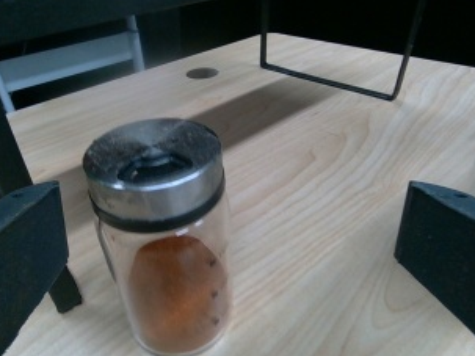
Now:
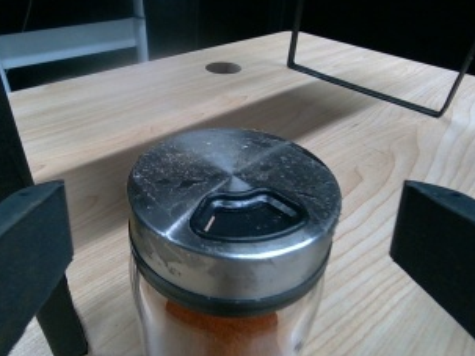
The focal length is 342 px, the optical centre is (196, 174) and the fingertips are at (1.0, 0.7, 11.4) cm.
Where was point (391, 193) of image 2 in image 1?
[338, 168]
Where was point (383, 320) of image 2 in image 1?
[316, 265]
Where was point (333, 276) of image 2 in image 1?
[280, 236]
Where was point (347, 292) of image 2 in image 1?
[290, 246]
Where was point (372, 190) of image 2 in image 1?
[322, 167]
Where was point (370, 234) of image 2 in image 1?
[316, 201]
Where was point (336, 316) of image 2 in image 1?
[278, 264]
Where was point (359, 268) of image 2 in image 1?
[303, 228]
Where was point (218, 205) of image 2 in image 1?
[139, 164]
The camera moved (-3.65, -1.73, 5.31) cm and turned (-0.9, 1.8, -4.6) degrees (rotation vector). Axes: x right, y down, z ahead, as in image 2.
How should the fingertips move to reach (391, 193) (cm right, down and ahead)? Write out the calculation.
Same point in image 1: (338, 168)
Lens distortion: small
Without the rotation = (338, 168) rotated by (0.9, -1.8, 4.6) degrees = (326, 174)
Parallax in x = 326 - 391 = -65 px
Pixels from centre = 326 - 196 = 130 px
Depth = (focal length * move right - pixels from centre * move ahead) / parallax = (342 * (-3.65) - 130 * 5.31) / (-65) = (-1248.3 - 690.3) / (-65) = -1938.6 / (-65) = 29.8 cm
Right of the camera ≈ 17.2 cm
Down from the camera ≈ 1.7 cm
Offset = (right, down, depth) - fingertips = (17.2, 1.7, 29.8) - (1.0, 0.7, 11.4) = (16.2, 1.0, 18.4) cm
Between the fingers? no
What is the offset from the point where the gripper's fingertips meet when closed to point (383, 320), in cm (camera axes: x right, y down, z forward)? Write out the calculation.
Same point in image 1: (316, 265)
Lens distortion: small
Without the rotation = (316, 265) rotated by (0.9, -1.8, 4.6) degrees = (296, 267)
Parallax in x = 296 - 383 = -87 px
Pixels from centre = 296 - 196 = 100 px
Depth = (focal length * move right - pixels from centre * move ahead) / parallax = (342 * (-3.65) - 100 * 5.31) / (-87) = (-1248.3 - 531) / (-87) = -1779.3 / (-87) = 20.5 cm
Right of the camera ≈ 11.4 cm
Down from the camera ≈ 8.9 cm
Offset = (right, down, depth) - fingertips = (11.4, 8.9, 20.5) - (1.0, 0.7, 11.4) = (10.4, 8.2, 9.1) cm
Between the fingers? no
